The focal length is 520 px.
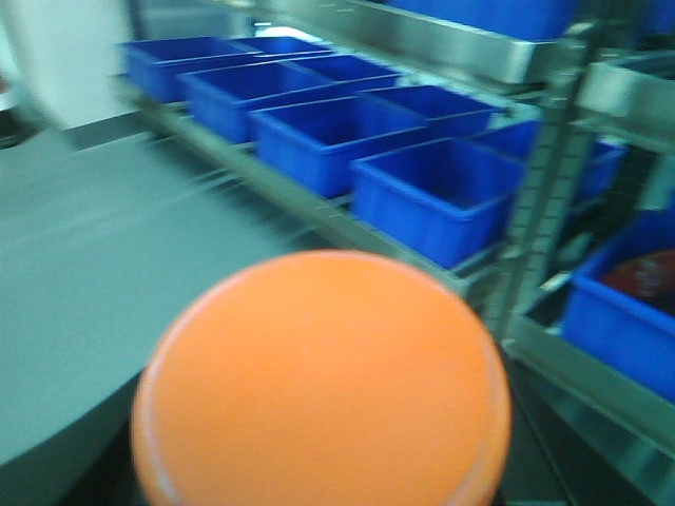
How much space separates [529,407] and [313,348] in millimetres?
40

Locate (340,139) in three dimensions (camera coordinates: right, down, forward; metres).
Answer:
(0.053, -0.319, 1.839)

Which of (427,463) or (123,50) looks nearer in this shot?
(427,463)

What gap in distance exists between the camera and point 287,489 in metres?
0.07

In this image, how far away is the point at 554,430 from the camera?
8.9 cm

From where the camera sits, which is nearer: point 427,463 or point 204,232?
point 427,463

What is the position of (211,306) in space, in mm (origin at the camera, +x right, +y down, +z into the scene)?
(-21, 14, 97)

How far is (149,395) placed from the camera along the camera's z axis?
0.272ft

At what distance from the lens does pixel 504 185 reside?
1489 mm

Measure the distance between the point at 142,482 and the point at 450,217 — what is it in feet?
3.63

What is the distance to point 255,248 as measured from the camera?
181.4 centimetres

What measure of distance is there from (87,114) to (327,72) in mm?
1085

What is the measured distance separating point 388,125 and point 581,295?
93.8 centimetres

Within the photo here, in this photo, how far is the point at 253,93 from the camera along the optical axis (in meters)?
2.01

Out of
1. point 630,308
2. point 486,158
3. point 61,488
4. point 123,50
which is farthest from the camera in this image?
point 123,50

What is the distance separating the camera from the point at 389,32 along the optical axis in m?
1.05

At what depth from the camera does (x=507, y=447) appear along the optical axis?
0.08 m

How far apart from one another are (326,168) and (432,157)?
36.0 centimetres

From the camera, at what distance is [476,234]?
1185 millimetres

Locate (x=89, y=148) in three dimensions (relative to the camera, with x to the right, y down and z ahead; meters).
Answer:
(-1.077, -0.373, 2.390)

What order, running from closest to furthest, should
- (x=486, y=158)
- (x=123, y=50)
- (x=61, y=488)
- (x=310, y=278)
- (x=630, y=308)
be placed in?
(x=61, y=488) < (x=310, y=278) < (x=630, y=308) < (x=486, y=158) < (x=123, y=50)

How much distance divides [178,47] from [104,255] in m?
0.98

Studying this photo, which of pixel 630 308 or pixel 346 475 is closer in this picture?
pixel 346 475
